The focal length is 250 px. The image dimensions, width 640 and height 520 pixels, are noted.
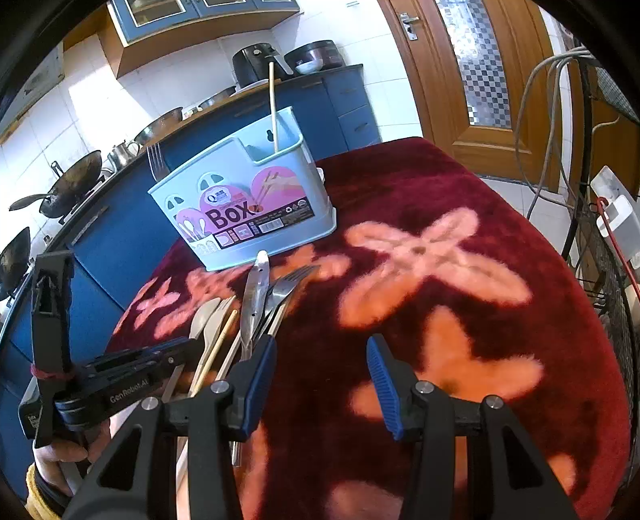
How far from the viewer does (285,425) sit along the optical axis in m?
0.12

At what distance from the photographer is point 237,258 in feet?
0.98

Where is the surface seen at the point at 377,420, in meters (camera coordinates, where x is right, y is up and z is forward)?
(0.031, -0.086, 0.109)

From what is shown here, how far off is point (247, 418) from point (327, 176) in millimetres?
401

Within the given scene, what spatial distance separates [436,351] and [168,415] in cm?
13.8

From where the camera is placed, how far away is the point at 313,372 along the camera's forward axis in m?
0.15

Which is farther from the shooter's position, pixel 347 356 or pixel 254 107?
pixel 254 107

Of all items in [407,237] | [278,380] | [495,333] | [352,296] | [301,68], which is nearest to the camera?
[495,333]

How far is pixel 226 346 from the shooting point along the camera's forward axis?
19.1cm

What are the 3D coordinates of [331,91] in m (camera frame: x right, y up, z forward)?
(0.056, 0.872, 1.056)

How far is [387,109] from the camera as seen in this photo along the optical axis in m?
1.31

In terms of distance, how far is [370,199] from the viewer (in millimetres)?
303

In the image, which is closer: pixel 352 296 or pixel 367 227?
pixel 352 296

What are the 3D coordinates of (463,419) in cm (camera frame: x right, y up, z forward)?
(4.8, -5.2, 5.9)

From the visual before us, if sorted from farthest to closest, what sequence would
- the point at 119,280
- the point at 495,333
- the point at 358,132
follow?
1. the point at 358,132
2. the point at 119,280
3. the point at 495,333

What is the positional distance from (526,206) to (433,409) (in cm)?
140.8

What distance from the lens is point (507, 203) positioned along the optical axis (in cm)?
20.9

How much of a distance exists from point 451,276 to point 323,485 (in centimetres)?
16.1

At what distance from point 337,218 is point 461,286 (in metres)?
0.18

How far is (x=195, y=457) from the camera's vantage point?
0.137 ft

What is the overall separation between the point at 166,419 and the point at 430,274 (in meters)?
0.18

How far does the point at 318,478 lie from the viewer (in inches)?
3.66

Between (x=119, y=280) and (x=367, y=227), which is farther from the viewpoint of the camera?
(x=119, y=280)
